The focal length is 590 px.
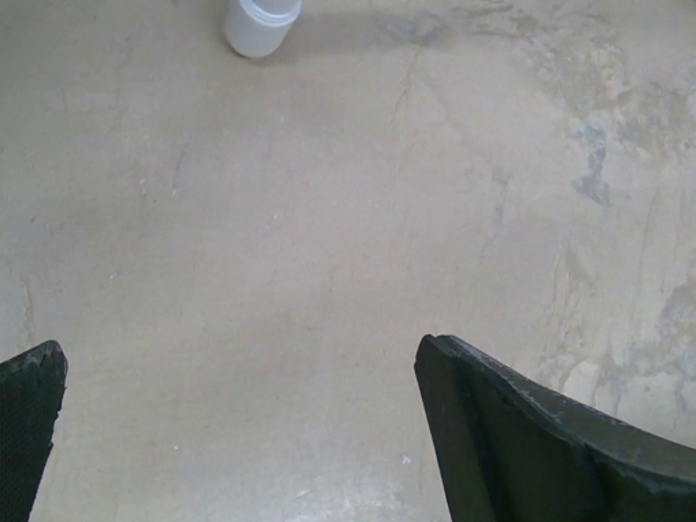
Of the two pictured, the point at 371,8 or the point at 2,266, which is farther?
the point at 371,8

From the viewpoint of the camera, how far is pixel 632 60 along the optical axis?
457mm

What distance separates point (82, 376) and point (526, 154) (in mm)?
305

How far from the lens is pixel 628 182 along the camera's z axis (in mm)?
437

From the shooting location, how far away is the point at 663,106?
464 mm

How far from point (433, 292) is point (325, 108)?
0.126 m

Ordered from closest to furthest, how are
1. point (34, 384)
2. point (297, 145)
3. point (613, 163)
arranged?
point (34, 384) → point (297, 145) → point (613, 163)

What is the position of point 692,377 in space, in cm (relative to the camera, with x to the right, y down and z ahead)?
(23.6, 8.0, 43.4)

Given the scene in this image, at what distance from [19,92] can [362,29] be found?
0.203 metres

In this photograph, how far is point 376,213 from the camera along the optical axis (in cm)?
35.1

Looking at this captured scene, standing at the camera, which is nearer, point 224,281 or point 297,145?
point 224,281

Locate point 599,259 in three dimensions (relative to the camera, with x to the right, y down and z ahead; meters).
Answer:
(0.167, -0.001, 0.416)

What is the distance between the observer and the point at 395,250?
1.157ft

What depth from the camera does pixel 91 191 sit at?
0.285 metres

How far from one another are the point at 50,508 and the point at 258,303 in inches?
5.49

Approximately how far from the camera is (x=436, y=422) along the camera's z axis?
5.50 inches

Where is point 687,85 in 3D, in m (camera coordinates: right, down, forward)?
(0.259, -0.135, 0.478)

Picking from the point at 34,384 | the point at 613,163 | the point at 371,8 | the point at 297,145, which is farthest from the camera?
the point at 613,163

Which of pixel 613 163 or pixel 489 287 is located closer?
pixel 489 287

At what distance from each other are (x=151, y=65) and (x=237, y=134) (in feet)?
0.195

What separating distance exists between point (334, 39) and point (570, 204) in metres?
0.192

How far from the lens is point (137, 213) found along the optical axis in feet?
0.963

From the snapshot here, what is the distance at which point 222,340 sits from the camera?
303 mm
